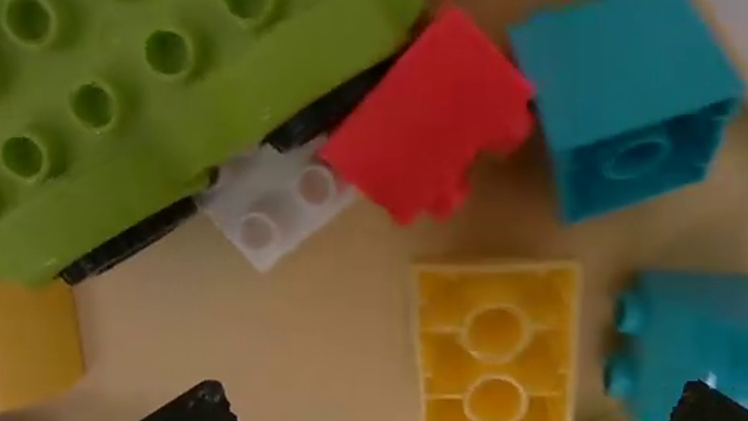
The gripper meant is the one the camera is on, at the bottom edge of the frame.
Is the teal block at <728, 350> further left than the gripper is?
no
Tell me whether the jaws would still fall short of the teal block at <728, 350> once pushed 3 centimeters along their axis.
no
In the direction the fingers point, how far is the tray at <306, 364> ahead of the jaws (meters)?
~0.038 meters
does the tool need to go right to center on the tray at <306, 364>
no
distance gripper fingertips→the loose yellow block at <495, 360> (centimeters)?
~2.1 centimeters
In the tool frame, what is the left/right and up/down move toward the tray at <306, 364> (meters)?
left: 0.035 meters and down: 0.023 meters
